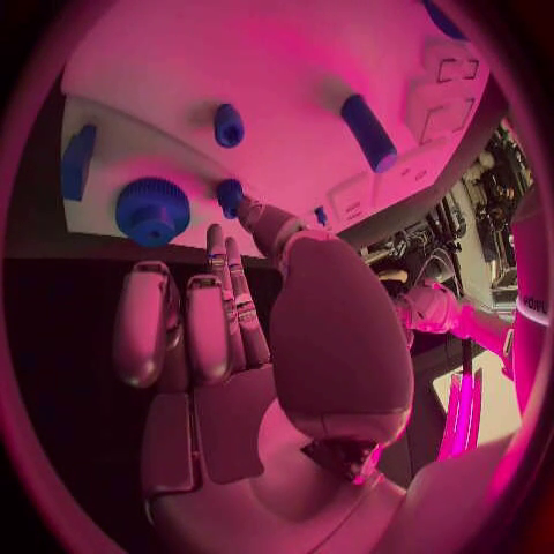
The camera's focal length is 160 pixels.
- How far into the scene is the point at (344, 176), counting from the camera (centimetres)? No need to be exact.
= 14
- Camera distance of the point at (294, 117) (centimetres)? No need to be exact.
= 7
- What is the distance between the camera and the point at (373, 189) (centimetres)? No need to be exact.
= 18
